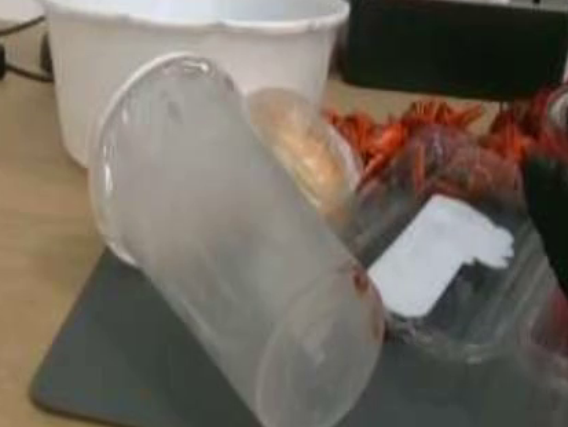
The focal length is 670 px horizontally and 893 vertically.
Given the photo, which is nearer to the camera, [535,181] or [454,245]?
[535,181]

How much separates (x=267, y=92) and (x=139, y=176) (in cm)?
11.5

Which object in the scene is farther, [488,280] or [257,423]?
[488,280]

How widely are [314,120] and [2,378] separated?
18.9 cm

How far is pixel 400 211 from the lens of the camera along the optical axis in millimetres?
396

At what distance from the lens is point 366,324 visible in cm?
25.2

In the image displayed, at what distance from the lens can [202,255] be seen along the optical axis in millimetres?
252

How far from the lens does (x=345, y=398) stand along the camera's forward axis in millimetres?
256

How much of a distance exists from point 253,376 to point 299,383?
0.69 inches

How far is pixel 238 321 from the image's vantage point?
23.6cm

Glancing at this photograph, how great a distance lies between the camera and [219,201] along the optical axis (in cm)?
25.9

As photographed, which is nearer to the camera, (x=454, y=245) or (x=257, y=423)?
(x=257, y=423)

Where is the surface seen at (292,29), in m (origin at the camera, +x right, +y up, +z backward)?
(0.004, 0.081, -0.397)

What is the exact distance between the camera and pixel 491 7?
27.60 inches

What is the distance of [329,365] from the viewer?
0.806 feet

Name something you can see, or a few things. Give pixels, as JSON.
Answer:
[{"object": "white round bowl", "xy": [184, 39]}]

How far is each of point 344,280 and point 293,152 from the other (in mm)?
120

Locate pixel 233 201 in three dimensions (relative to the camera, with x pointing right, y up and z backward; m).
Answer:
(-0.020, 0.003, -0.257)
